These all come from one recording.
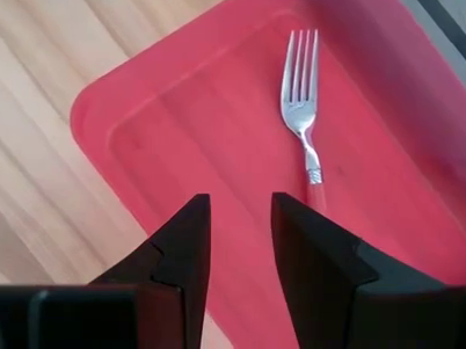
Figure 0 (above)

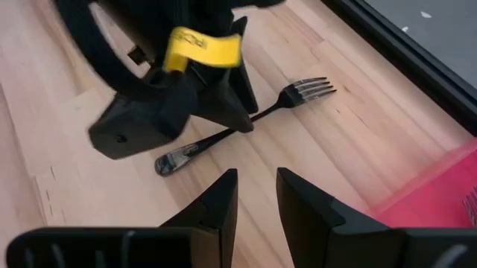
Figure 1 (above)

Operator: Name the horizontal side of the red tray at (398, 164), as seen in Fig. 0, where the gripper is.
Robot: left
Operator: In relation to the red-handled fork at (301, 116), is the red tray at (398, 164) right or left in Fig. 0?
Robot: right
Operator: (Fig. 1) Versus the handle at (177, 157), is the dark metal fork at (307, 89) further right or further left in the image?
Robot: right
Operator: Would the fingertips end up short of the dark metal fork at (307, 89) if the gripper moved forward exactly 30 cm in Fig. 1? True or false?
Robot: false
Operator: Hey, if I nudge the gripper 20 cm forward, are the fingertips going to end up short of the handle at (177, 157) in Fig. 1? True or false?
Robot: false
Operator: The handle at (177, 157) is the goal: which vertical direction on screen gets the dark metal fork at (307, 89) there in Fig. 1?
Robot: down
